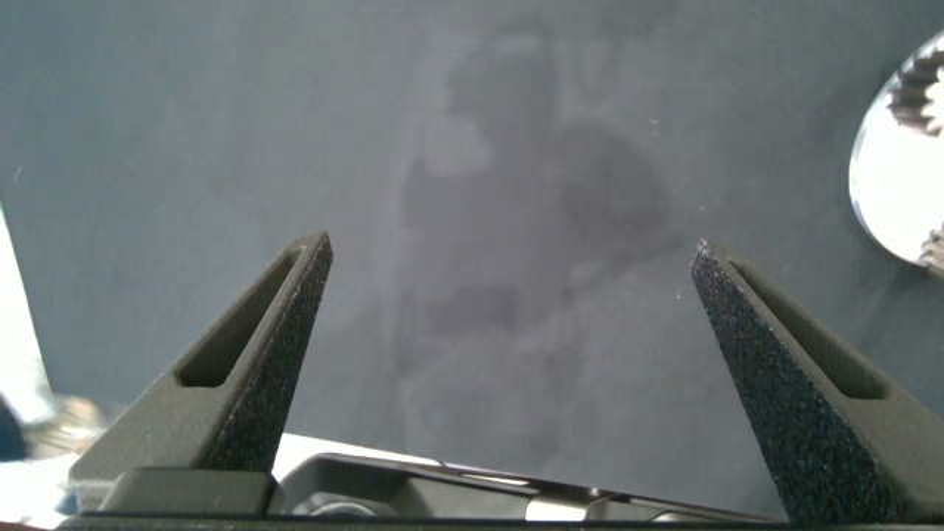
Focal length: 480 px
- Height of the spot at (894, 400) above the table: 22 centimetres
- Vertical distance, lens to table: 29 centimetres
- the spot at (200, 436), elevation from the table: 24 centimetres
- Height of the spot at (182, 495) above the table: 24 centimetres
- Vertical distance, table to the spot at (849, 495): 23 centimetres
